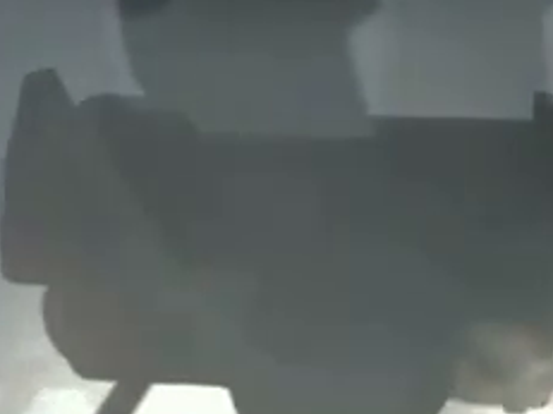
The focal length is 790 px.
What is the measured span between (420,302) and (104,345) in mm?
60

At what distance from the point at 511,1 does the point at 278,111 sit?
4.6 cm

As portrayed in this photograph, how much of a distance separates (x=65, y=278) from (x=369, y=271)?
0.188ft

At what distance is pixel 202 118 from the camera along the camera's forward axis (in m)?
0.15

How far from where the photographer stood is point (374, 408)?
0.502 feet

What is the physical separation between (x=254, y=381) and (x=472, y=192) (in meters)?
0.05

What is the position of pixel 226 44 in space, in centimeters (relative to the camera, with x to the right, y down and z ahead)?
(-1.0, -3.0, 14.5)

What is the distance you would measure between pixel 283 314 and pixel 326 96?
41 millimetres

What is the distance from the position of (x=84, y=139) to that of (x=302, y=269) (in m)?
0.05

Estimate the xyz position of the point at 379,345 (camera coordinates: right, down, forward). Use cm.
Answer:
(1.9, 2.6, 15.1)

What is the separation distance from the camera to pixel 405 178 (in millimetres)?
147

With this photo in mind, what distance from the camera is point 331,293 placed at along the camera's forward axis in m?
0.15

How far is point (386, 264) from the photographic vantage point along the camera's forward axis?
5.84 inches

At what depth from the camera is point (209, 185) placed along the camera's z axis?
147 millimetres

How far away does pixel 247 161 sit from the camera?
14.6cm

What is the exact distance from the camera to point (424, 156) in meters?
0.15

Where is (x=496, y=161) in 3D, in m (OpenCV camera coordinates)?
(0.040, -0.008, 0.147)

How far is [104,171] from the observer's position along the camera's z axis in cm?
14.6
